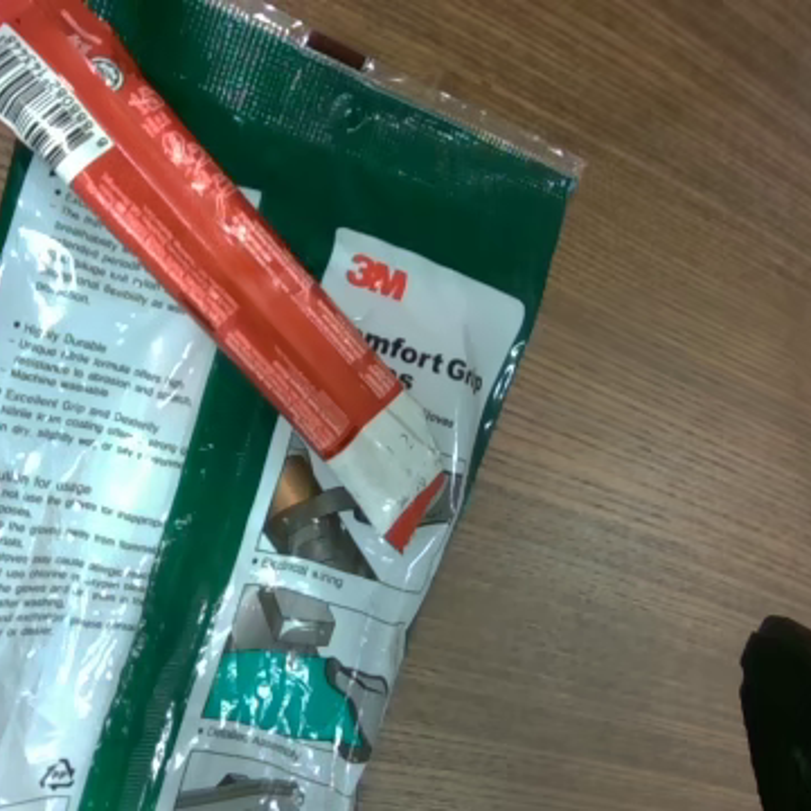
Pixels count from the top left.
Would shifting the gripper slightly leftward, as seen by the camera, bring it nearer to the packet at x=129, y=480?
Answer: Yes.
If the packet at x=129, y=480 must end up exactly halfway across the photo, which way does it travel, left or right?
Answer: Right.
